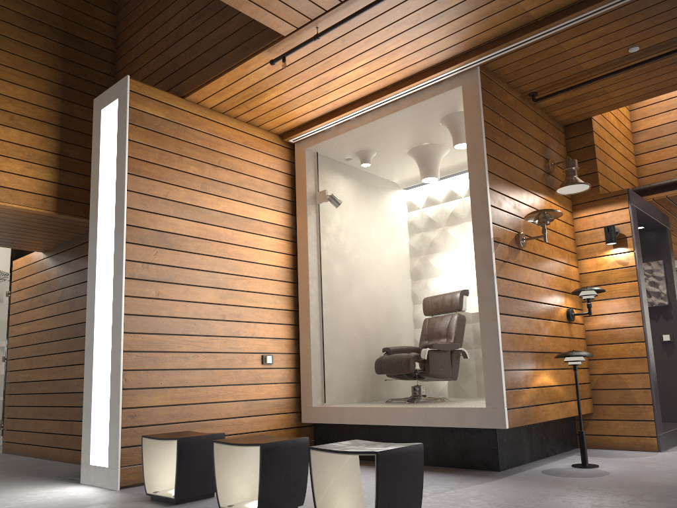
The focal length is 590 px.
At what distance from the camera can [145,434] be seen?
425 cm

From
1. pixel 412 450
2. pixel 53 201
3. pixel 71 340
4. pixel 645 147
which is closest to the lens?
pixel 412 450

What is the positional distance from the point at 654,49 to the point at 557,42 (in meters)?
0.80

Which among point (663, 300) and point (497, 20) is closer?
point (497, 20)

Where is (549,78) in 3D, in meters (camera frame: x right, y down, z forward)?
(1.72, -1.67, 4.78)

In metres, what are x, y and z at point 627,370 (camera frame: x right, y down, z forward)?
(2.54, 0.77, 5.15)

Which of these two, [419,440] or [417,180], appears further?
[417,180]

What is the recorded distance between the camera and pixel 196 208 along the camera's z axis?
15.9ft

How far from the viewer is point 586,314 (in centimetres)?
507

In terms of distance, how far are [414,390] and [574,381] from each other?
1418 millimetres

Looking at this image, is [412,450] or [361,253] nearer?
[412,450]

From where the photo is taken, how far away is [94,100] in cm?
489

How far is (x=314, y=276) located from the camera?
5.53m

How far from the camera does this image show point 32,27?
206 inches

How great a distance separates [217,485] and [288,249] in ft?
9.14

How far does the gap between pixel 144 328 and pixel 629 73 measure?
14.2 feet

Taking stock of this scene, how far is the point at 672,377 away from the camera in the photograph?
6047mm

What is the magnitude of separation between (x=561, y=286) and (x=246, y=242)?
280 cm

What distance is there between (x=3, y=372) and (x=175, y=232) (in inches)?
189

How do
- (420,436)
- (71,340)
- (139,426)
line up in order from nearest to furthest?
(139,426), (420,436), (71,340)

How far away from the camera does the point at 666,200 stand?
644 centimetres

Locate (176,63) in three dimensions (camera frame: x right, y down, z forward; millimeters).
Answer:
(-1389, -1883, 5012)

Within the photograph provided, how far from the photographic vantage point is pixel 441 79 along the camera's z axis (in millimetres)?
4593
